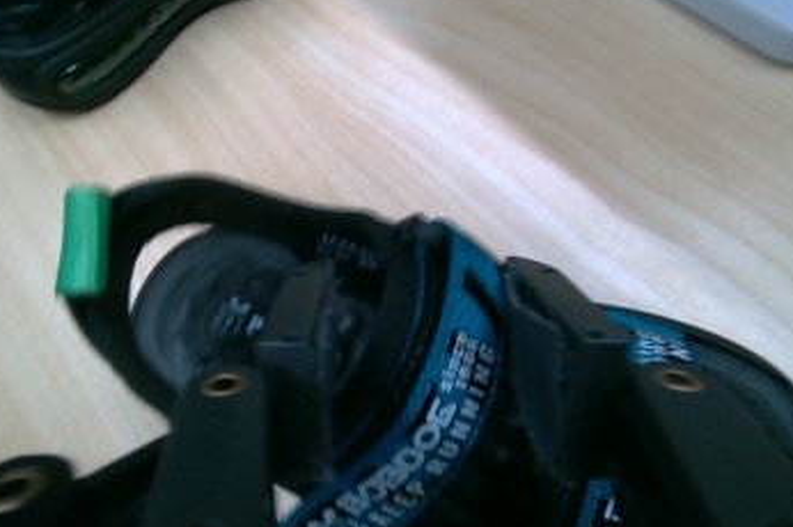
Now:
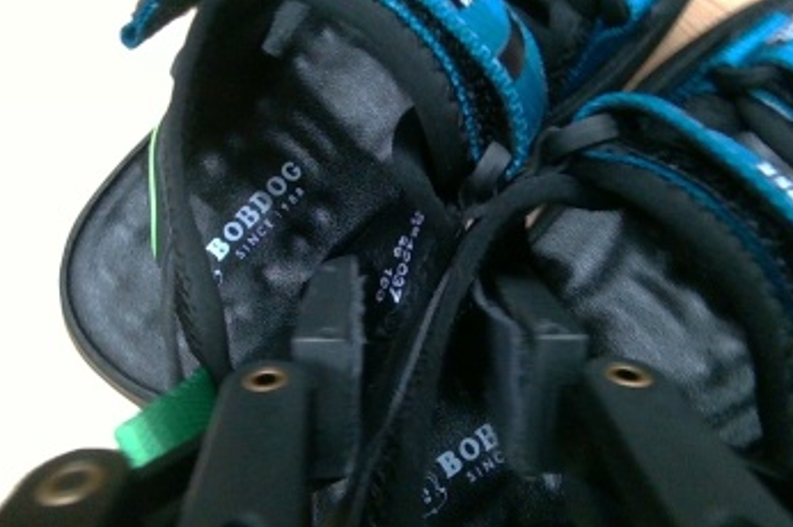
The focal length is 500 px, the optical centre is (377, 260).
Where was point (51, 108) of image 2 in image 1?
out of view
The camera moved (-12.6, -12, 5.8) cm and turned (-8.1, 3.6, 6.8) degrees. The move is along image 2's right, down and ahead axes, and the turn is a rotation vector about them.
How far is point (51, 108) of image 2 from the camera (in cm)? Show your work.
In image 1: out of view, so can't triangulate
Depth by eye ≈ 16.5 cm
